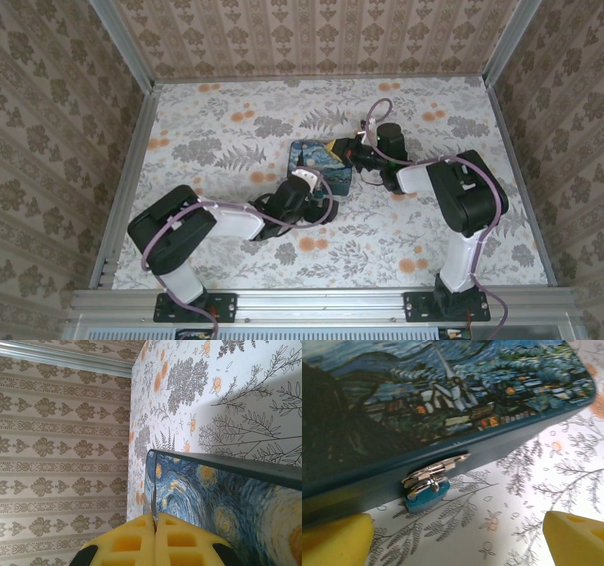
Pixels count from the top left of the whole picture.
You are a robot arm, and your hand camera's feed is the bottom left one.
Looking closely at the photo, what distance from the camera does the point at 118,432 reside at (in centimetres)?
73.3

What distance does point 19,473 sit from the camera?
2.056 feet

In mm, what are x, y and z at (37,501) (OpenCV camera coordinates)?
(-407, 173, 644)

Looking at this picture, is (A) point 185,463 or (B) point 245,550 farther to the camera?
(A) point 185,463

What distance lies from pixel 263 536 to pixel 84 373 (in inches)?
30.36

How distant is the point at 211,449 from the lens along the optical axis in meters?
0.212

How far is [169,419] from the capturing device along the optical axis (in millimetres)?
327

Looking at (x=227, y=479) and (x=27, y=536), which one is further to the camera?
(x=27, y=536)

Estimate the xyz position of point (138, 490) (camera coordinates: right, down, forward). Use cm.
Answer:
(-3.7, 10.5, 50.7)

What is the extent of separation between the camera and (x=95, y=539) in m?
0.067

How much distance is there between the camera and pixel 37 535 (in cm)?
64.4

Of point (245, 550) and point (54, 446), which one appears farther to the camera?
point (54, 446)

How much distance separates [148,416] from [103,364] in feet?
1.258

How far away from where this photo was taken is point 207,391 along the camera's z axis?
0.223m

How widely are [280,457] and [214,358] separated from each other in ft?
0.458

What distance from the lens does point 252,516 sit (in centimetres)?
6.5

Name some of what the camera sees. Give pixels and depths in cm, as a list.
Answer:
- box lid (226, 500): 7.9 cm
- thin metal key (153, 502): 16.3 cm

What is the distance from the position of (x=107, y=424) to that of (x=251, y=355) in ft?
2.028
